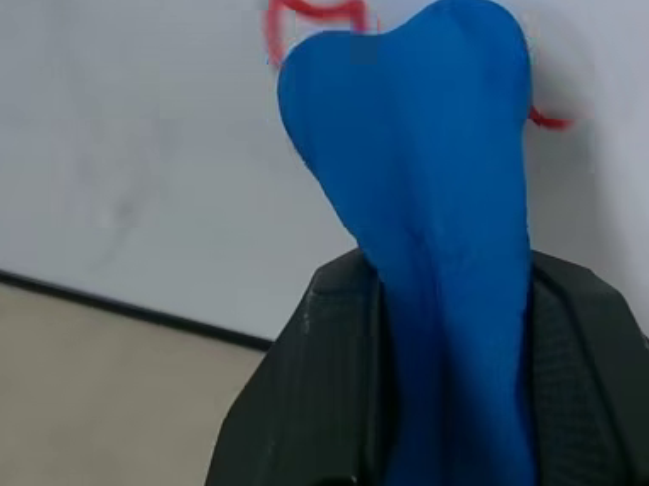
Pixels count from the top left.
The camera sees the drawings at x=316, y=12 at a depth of one hundred ten millimetres.
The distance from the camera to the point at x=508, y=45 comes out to eighty-four millimetres.
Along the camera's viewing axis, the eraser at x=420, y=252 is eighty-four millimetres out.
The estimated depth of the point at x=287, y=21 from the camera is one hundred twelve millimetres.
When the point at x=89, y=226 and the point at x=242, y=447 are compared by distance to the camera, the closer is the point at x=242, y=447.
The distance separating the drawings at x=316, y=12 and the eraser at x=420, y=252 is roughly forty-nine millimetres.
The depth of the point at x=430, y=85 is eighty-five millimetres.
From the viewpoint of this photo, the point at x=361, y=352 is seventy millimetres away.
